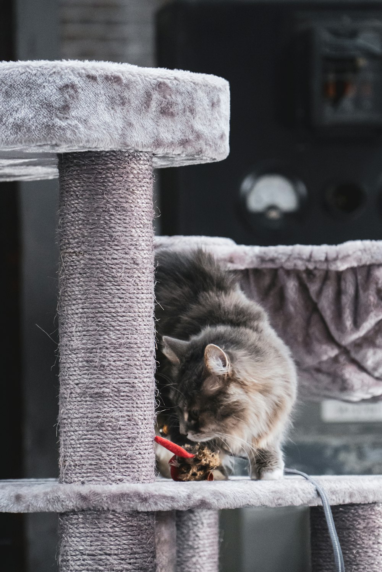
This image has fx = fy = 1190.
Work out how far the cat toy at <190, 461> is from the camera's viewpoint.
approximately 129 centimetres
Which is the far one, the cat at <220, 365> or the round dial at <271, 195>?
the round dial
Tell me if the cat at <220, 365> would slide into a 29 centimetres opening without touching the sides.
yes
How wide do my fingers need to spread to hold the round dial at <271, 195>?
approximately 10 centimetres
